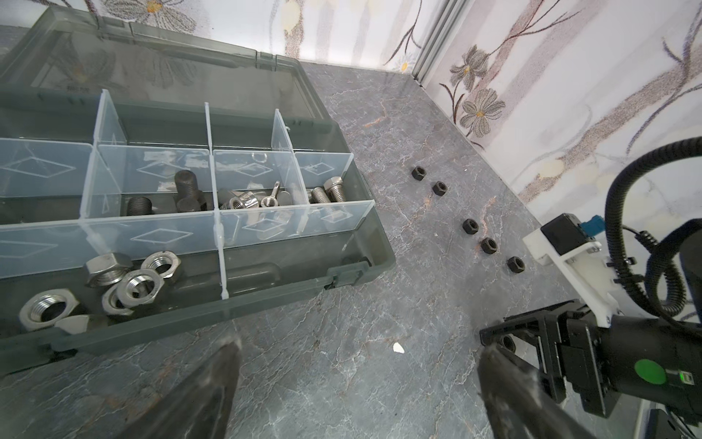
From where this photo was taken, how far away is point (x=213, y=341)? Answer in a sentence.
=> Point (x=213, y=341) has a depth from the camera of 19.0 centimeters.
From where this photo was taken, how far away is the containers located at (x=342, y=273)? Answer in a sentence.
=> The containers located at (x=342, y=273) has a depth from the camera of 20.9 centimeters.
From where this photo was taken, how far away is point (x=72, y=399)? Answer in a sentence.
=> Point (x=72, y=399) has a depth from the camera of 14.9 centimeters.
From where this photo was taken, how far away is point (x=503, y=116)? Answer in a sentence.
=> Point (x=503, y=116) has a depth from the camera of 58.1 centimeters.
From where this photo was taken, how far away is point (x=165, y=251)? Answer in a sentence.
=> Point (x=165, y=251) has a depth from the camera of 19.7 centimeters.
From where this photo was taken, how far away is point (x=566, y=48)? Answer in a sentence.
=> Point (x=566, y=48) has a depth from the camera of 47.1 centimeters.
